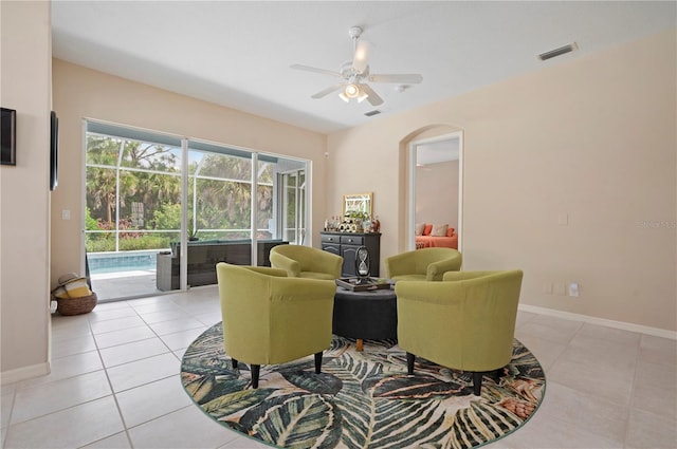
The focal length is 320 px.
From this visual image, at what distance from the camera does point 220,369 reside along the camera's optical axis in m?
2.46

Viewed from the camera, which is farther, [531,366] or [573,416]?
[531,366]

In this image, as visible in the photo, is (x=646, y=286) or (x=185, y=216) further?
(x=185, y=216)

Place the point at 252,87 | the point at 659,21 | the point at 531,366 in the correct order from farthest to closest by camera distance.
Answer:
1. the point at 252,87
2. the point at 659,21
3. the point at 531,366

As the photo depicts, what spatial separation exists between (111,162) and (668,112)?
6717 mm

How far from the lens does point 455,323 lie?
2.09 metres

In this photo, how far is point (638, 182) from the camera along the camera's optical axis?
3.39 metres

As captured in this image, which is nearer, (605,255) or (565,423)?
(565,423)

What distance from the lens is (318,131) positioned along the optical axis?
6.81 metres

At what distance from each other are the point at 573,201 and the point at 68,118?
6324 mm

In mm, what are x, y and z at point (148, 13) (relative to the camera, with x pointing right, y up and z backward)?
(-1796, 2001, -2998)

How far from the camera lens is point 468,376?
2381 mm

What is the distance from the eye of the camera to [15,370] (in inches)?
87.8

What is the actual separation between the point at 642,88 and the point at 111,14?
17.9 feet

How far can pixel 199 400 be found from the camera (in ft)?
6.62

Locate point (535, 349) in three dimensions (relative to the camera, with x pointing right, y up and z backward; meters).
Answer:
(1.82, -1.15, -2.92)

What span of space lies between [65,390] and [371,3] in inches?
150

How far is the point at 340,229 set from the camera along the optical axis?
6293 mm

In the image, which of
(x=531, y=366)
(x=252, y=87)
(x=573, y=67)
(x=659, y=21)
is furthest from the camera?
(x=252, y=87)

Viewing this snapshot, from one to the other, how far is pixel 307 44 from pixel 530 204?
11.1 feet

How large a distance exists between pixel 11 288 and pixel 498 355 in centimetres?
344

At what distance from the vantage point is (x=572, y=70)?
12.5 feet

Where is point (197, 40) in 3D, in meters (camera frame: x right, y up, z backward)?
(-1.52, 1.99, -3.42)
